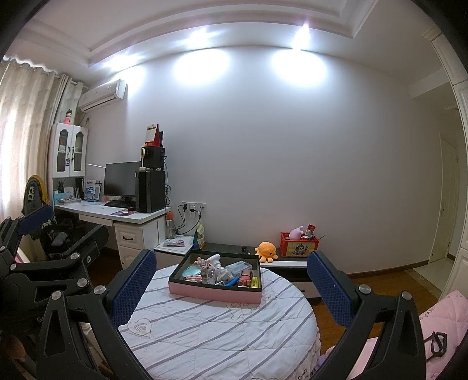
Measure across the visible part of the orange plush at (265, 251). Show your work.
Actual size: about 18.2 cm
Edge pixels: (260, 243), (272, 262)
Apparent size = sqrt((272 - 260)^2 + (262 - 243)^2) = 22 px
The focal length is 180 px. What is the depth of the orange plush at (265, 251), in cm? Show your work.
Distance from the camera = focal length * actual size / apparent size = 180 * 18.2 / 22 = 148.9 cm
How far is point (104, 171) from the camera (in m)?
1.848
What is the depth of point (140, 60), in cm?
157.3
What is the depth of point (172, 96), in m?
1.628
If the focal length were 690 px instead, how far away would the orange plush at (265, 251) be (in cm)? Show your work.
Distance from the camera = focal length * actual size / apparent size = 690 * 18.2 / 22 = 570.8 cm
